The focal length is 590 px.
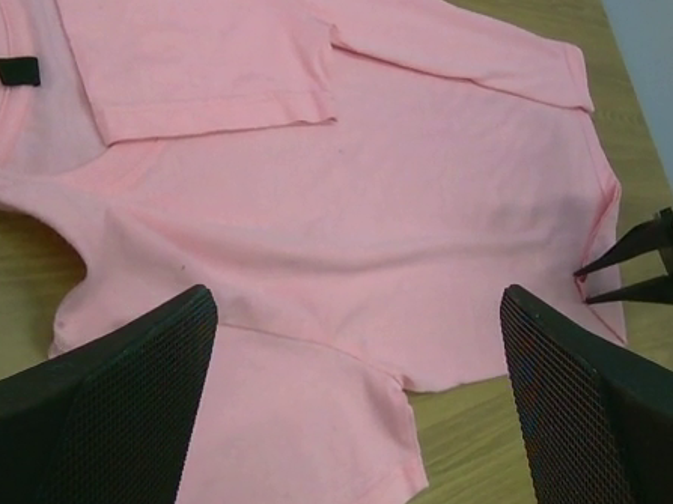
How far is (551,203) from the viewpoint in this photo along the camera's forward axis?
0.57 meters

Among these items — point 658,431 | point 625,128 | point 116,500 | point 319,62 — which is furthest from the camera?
point 625,128

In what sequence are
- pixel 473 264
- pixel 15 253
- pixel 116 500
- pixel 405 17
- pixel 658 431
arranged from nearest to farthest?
1. pixel 658 431
2. pixel 116 500
3. pixel 15 253
4. pixel 473 264
5. pixel 405 17

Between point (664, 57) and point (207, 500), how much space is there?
826mm

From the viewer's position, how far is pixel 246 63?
39.4cm

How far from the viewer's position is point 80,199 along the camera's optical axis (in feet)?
1.00

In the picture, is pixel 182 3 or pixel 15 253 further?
pixel 182 3

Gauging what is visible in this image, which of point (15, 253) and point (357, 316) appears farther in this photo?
point (357, 316)

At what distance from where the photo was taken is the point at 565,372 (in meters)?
0.10

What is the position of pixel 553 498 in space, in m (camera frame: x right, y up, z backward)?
(0.039, -0.045, -0.106)

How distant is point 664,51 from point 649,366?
870 millimetres

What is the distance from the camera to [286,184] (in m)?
0.39

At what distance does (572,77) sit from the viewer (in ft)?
2.23

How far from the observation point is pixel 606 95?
738 millimetres

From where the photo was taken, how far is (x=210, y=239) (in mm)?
345

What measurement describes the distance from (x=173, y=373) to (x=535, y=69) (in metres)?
0.61

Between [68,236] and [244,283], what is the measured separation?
0.330 feet

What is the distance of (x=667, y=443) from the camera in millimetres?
62

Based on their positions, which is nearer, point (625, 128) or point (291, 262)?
point (291, 262)

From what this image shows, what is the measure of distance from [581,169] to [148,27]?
47.5 cm

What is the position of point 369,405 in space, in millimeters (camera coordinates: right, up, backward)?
(22, -98, -381)

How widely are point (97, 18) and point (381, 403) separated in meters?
0.29

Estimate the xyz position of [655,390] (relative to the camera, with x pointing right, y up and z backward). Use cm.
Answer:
(4.4, -1.9, -7.8)
